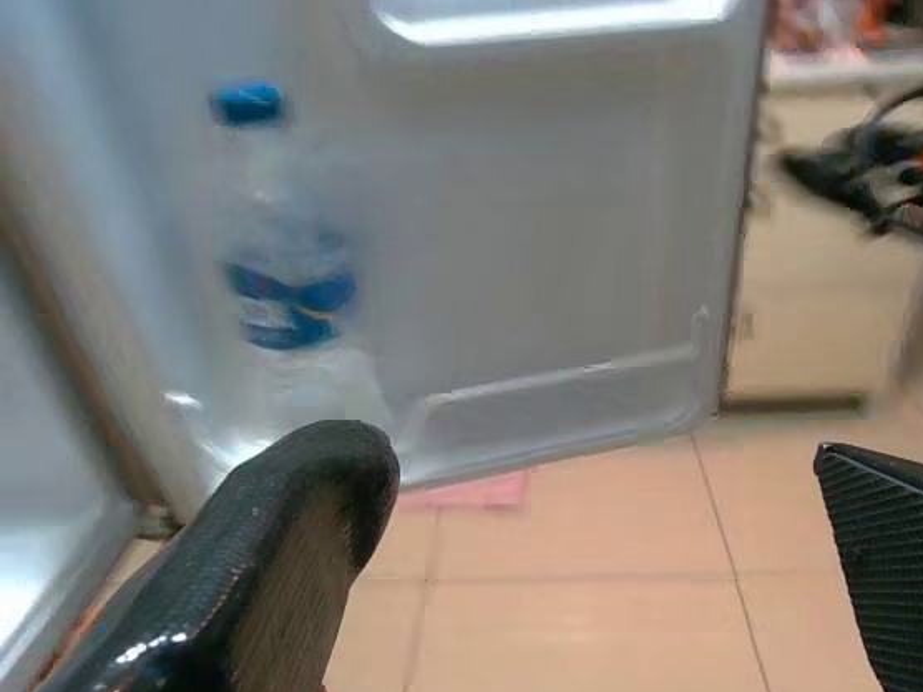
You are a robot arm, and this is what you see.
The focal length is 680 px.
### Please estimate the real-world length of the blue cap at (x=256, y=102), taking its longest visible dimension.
About 1.0 in, I think.

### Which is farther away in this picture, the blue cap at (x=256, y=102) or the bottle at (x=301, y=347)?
The bottle is deeper.

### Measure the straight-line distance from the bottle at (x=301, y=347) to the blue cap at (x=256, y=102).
Close to 4.5 in.

